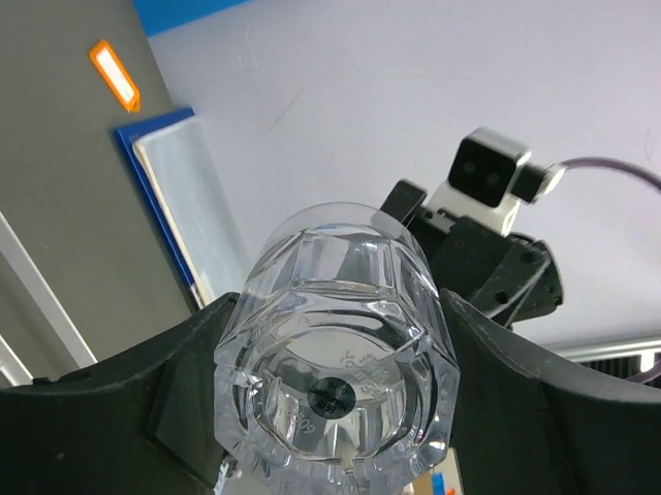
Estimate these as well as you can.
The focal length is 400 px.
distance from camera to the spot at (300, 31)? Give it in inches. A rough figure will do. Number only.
25
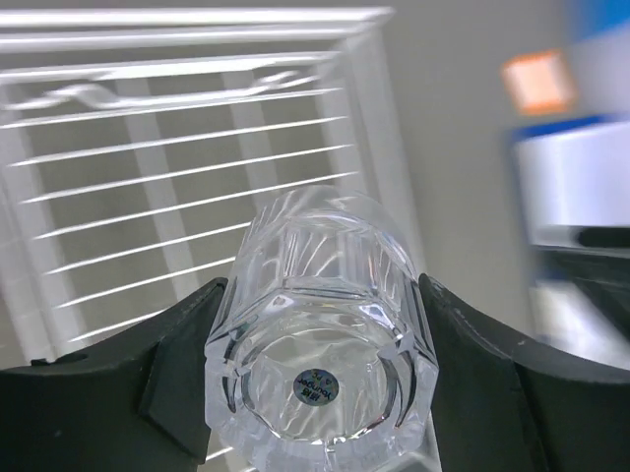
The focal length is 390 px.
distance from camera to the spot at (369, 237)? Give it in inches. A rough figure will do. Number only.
5
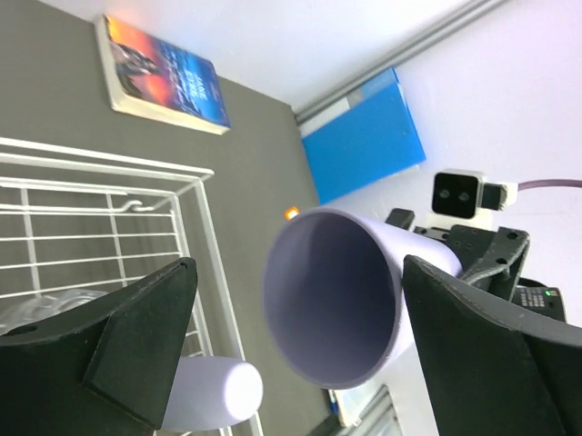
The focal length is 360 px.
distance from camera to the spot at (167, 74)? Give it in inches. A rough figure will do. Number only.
23
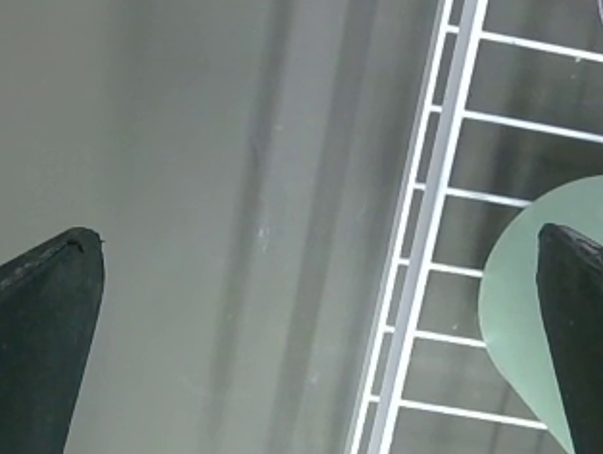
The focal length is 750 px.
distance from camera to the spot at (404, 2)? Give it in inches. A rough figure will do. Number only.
11
